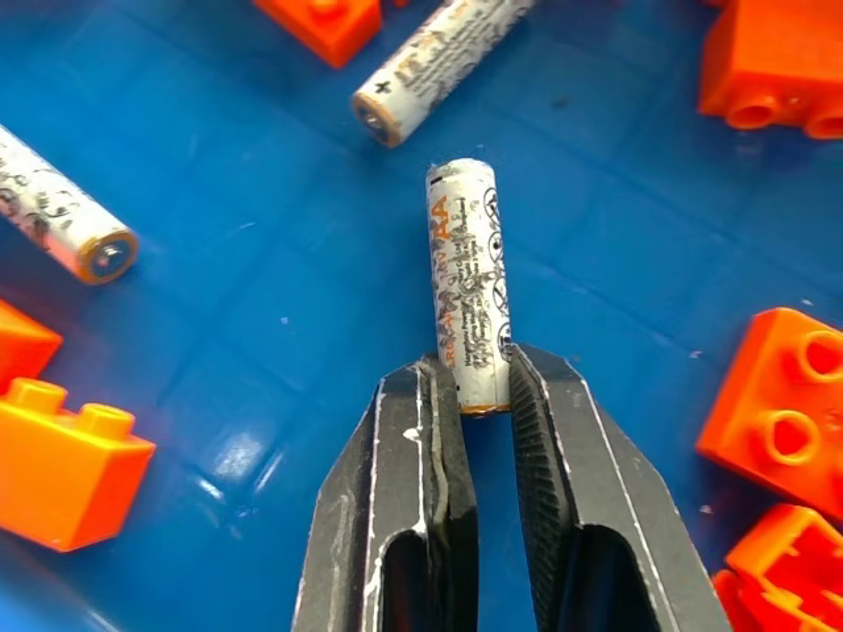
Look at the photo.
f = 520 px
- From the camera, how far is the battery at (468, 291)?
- It's roughly 9.8 centimetres from the lens.
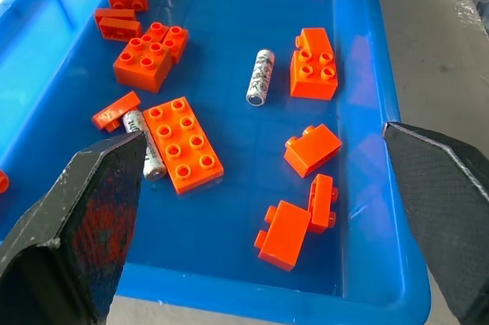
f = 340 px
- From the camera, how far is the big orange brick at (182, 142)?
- It's roughly 20.6 centimetres from the lens.
